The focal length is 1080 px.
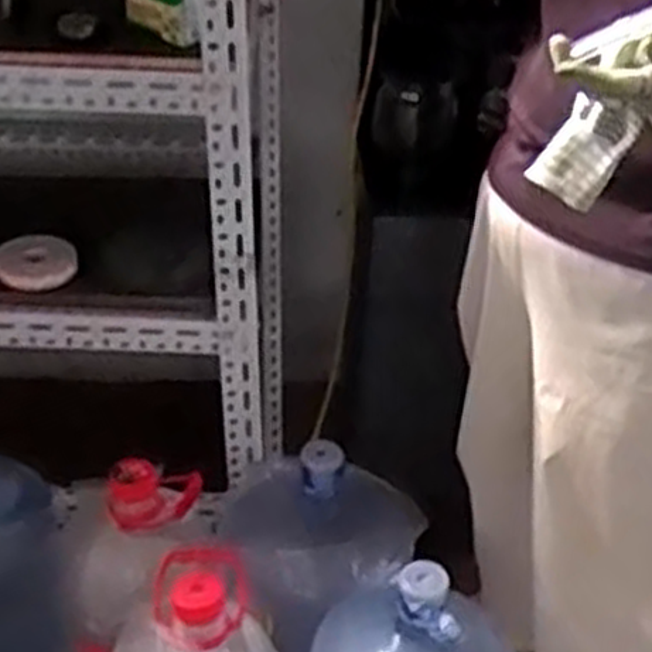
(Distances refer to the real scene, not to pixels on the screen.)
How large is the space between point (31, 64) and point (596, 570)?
878 millimetres

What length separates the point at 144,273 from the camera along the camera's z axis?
1.501m

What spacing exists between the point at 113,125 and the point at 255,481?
61.0 cm

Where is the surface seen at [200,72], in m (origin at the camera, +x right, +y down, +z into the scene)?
(-0.144, -0.290, 1.257)

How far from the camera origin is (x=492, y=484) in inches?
57.25

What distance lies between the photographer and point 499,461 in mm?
1430

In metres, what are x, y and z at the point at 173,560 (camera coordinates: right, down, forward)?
(-0.193, 0.297, 1.355)

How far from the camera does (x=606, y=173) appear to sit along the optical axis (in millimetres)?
927

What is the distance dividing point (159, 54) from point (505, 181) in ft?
1.457

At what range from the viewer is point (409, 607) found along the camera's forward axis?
48.06 inches

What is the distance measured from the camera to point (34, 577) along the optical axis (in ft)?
4.758

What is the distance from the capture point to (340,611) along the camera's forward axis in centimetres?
134.5

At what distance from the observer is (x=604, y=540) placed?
124.6 cm

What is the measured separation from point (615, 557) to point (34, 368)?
1243 mm

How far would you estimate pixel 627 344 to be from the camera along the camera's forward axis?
1.070 metres

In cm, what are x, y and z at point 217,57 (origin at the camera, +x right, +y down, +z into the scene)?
(-12.4, -30.7, 125.5)
